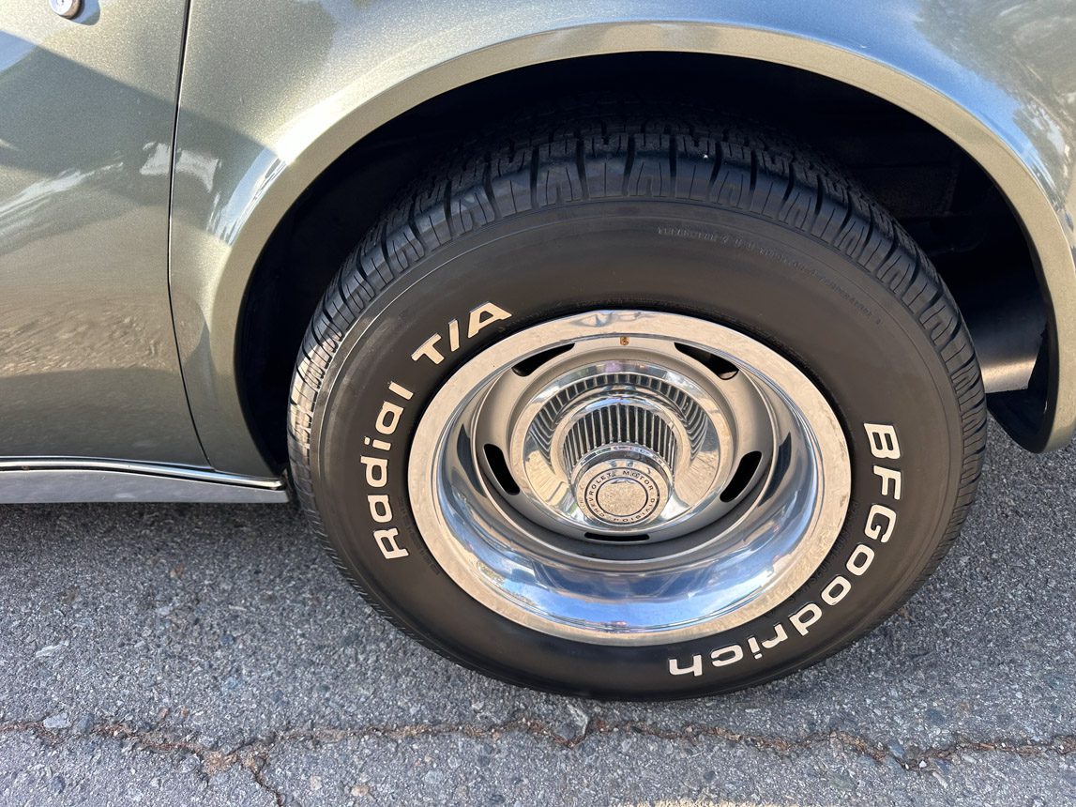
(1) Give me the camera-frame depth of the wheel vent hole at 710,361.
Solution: 1.32 m.
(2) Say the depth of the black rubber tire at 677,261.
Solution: 1.17 m.
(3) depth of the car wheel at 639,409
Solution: 1.34 m.
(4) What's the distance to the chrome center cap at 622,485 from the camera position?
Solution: 1.35 m.
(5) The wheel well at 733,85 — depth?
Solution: 1.30 m.
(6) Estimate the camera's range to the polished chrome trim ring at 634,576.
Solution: 1.41 m.
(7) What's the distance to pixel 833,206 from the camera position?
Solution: 1.17 m.
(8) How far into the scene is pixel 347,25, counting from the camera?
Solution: 1.13 m.
